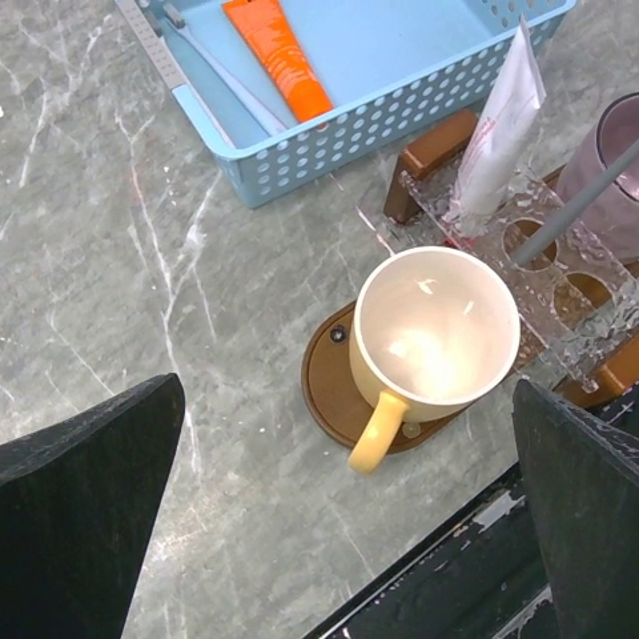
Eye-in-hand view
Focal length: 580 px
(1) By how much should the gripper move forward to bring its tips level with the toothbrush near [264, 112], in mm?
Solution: It's 327 mm.
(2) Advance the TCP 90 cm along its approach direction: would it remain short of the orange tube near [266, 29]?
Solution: No
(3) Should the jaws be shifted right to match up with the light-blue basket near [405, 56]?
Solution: Yes
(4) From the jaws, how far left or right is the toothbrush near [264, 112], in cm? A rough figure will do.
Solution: Probably 8 cm left.
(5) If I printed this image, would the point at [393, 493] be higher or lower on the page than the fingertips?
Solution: In the image, the point at [393, 493] appears lower than the fingertips.
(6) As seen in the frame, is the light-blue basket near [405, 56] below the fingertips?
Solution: No.
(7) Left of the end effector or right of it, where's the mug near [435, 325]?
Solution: Right for the mug near [435, 325].
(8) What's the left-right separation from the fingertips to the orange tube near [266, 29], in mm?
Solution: For the orange tube near [266, 29]: 80 mm left.
